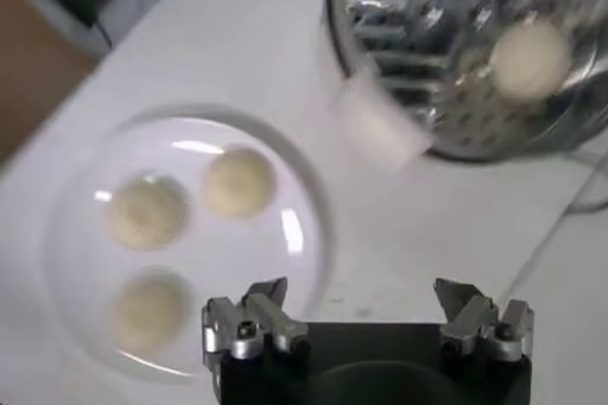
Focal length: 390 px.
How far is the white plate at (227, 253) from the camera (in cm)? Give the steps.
Physical size ~ 31.4 cm
Edge pixels: (53, 312), (295, 173)
Size in the image = sqrt((295 - 53)**2 + (312 - 173)**2) = 279 px
Distance from the camera = focal length * physical size / size in the image = 390 * 31.4 / 279 = 43.9 cm
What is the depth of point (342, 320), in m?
0.476
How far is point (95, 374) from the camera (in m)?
0.439
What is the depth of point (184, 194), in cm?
45.4
